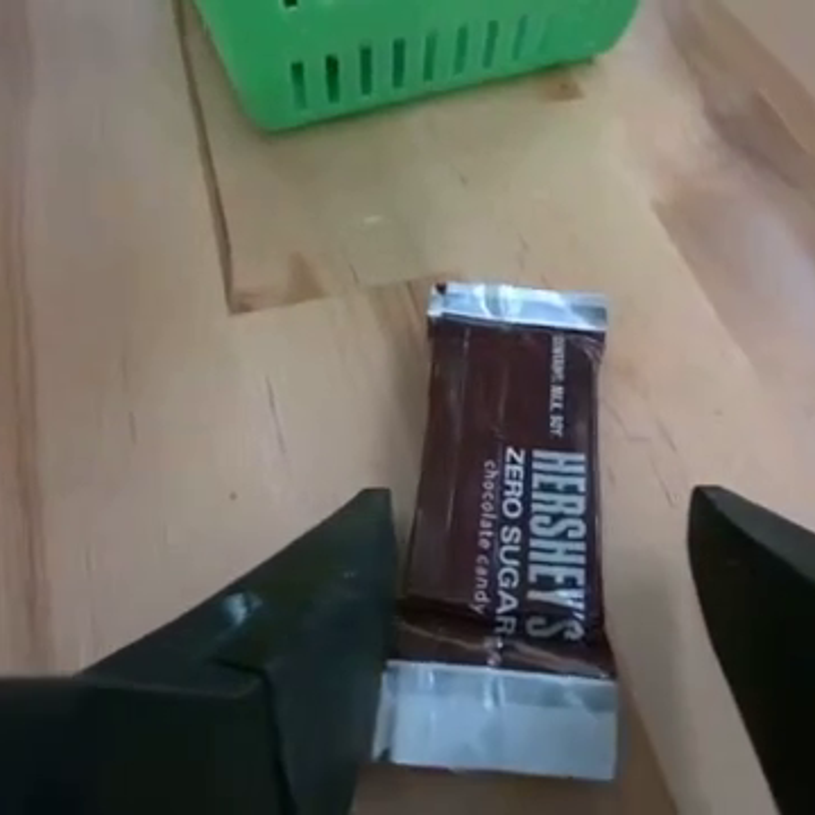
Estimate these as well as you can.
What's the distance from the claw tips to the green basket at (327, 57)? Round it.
It's 10 centimeters.
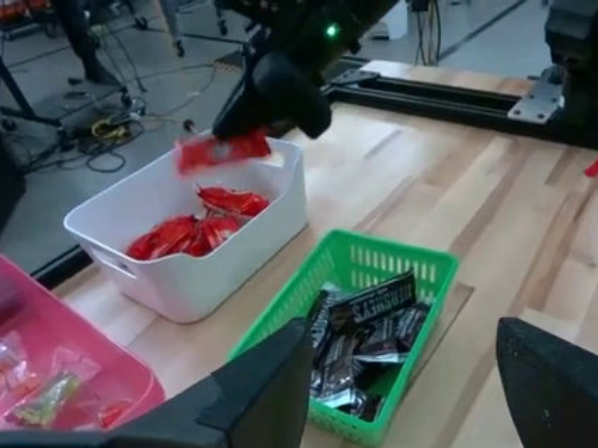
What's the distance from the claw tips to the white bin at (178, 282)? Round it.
It's 30 centimeters.
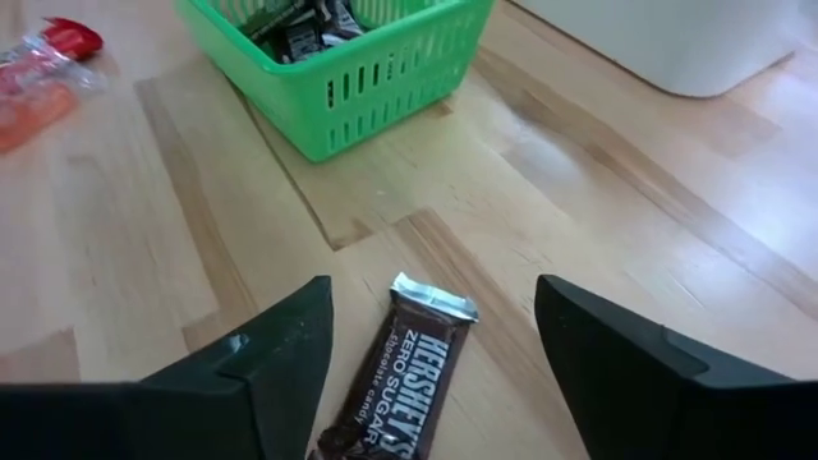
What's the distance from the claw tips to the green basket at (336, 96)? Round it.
It's 9 centimeters.
